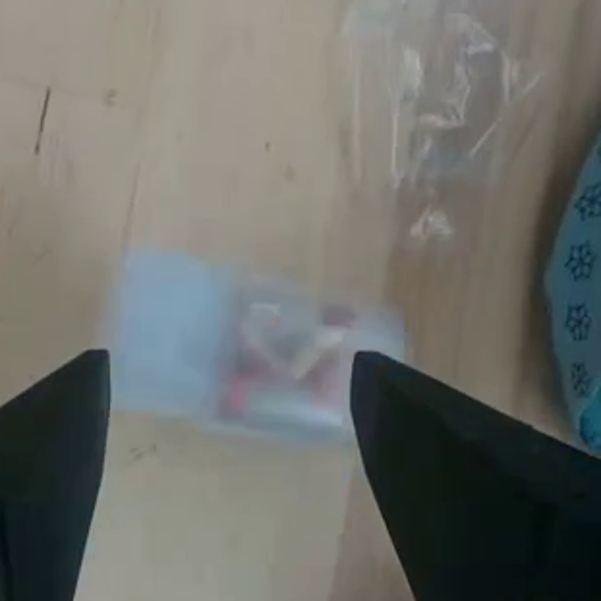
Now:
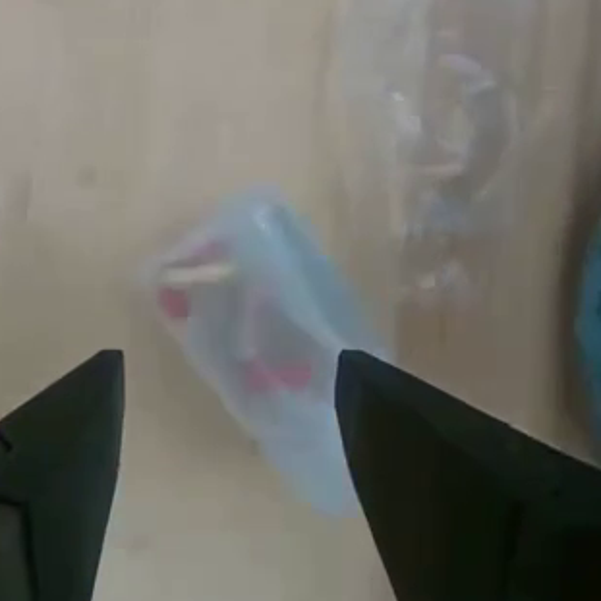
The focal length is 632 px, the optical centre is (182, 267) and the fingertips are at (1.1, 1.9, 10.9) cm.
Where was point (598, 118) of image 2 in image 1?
[580, 90]
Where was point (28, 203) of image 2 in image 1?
[47, 118]
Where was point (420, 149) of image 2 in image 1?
[421, 102]
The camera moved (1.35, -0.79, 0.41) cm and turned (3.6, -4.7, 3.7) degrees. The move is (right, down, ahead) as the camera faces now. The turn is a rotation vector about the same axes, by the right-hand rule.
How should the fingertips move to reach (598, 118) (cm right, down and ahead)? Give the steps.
Same point in image 1: (580, 90)
Lens distortion: small
Corrected for the turn = (580, 90) rotated by (-3.6, 4.7, -3.7) degrees = (637, 96)
Disparity in x = 637 − 598 = 39 px
Pixels from centre = 637 − 182 = 455 px
Depth = (focal length × move right − pixels from centre × move ahead) / disparity = (632 × 1.35 − 455 × 0.41) / 39 = (853.2 − 186.55) / 39 = 666.65 / 39 = 17.1 cm
Right of the camera ≈ 11.4 cm
Down from the camera ≈ -4.1 cm
Offset = (right, down, depth) − fingertips = (11.4, -4.1, 17.1) − (1.1, 1.9, 10.9) = (10.3, -6.0, 6.2) cm
Between the fingers? no
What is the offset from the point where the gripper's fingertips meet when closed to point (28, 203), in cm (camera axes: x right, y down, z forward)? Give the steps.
Same point in image 1: (47, 118)
Lens distortion: small
Corrected for the turn = (47, 118) rotated by (-3.6, 4.7, -3.7) degrees = (94, 168)
Disparity in x = 94 − 28 = 66 px
Pixels from centre = 94 − 182 = -88 px
Depth = (focal length × move right − pixels from centre × move ahead) / disparity = (632 × 1.35 − (-88) × 0.41) / 66 = (853.2 − (-36.08)) / 66 = 889.28 / 66 = 13.5 cm
Right of the camera = (x − centre x) × depth / focal length = (28 − 182) × 13.5 / 632 = -3.3 cm
Down from the camera = (y − centre y) × depth / focal length = (203 − 267) × 13.5 / 632 = -1.4 cm
Offset = (right, down, depth) − fingertips = (-3.3, -1.4, 13.5) − (1.1, 1.9, 10.9) = (-4.4, -3.3, 2.6) cm
Between the fingers? no
